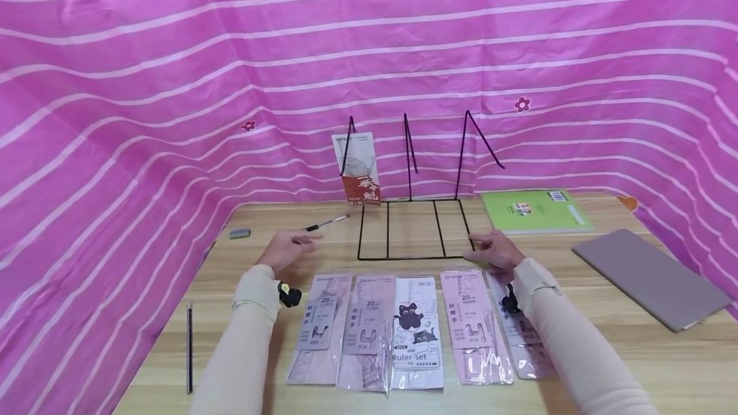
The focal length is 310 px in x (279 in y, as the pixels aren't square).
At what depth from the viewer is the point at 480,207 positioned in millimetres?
771

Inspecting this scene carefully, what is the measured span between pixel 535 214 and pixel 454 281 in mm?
294

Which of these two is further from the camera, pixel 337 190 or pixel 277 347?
pixel 337 190

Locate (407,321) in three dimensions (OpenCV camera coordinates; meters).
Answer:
(0.068, 0.222, 0.550)

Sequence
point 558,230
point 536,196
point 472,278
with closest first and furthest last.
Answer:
1. point 472,278
2. point 558,230
3. point 536,196

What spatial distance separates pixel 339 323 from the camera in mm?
559

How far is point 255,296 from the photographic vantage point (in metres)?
0.471

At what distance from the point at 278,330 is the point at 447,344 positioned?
0.293m

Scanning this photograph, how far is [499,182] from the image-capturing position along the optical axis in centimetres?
77.4

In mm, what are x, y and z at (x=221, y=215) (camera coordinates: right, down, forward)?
(-371, 22, 798)

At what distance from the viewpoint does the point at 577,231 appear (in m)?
0.674

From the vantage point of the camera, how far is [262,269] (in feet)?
1.651

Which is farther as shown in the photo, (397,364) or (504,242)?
(504,242)

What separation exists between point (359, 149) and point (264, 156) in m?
0.234

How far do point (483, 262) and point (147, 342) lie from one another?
635 mm

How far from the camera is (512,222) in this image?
0.709 metres

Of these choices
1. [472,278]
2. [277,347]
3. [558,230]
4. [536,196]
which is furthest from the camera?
[536,196]

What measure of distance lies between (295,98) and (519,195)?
0.597m

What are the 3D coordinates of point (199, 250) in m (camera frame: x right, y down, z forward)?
(-0.374, 0.104, 0.705)

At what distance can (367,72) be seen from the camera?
58.9cm

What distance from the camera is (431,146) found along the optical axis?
70.2cm

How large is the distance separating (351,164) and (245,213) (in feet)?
1.159

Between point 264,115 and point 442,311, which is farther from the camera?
point 264,115
